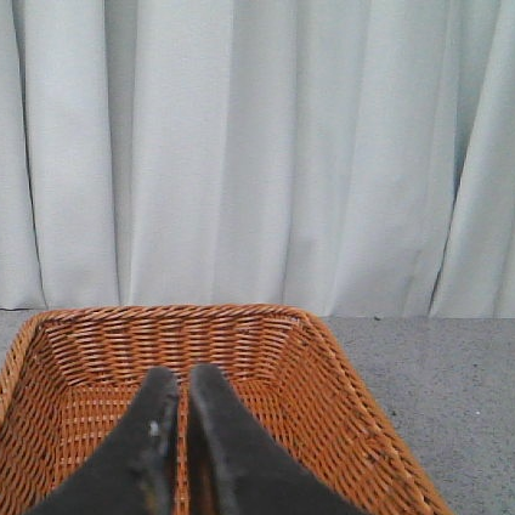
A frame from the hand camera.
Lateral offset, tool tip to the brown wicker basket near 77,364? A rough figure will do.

8 centimetres to the left.

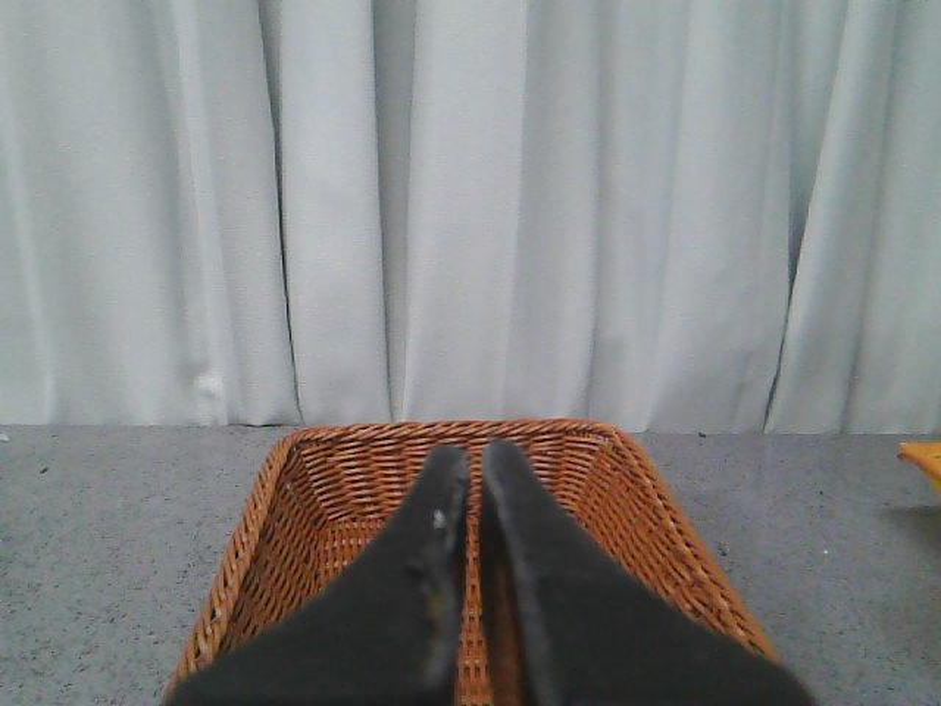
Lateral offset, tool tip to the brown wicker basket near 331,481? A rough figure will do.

9 centimetres to the left.

